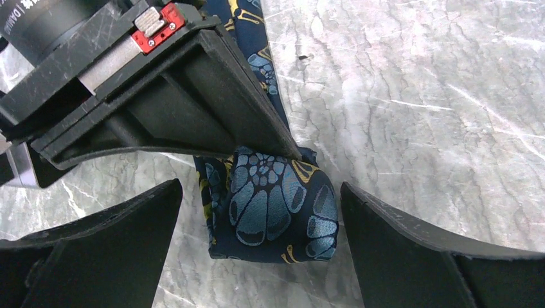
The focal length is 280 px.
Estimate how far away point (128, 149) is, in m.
0.131
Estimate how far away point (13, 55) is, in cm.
24.4
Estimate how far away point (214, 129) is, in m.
0.135
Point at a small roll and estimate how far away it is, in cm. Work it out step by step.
Location: (276, 205)
Endpoints: (264, 153), (270, 262)
Apparent span = sqrt((270 - 264)^2 + (262 - 153)^2) = 109 px
Actual span ≈ 5.1 cm
Depth = focal length * actual span / apparent span = 280 * 5.1 / 109 = 13.1 cm
